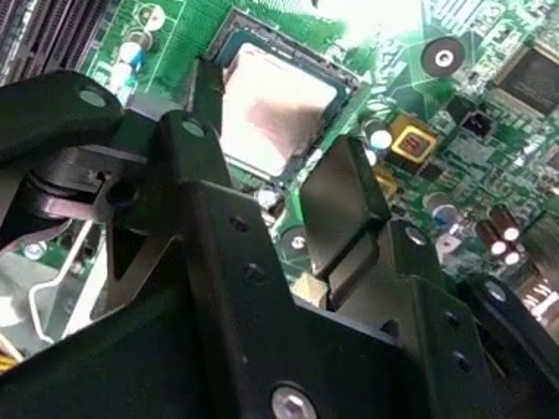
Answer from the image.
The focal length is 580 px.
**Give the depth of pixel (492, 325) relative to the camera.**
121 millimeters

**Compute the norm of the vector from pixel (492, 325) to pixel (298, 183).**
78 millimeters

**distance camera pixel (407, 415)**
84 millimeters

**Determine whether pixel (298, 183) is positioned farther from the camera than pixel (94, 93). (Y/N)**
Y

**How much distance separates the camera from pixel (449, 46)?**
163 millimeters

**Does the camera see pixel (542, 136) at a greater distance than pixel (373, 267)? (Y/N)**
Y

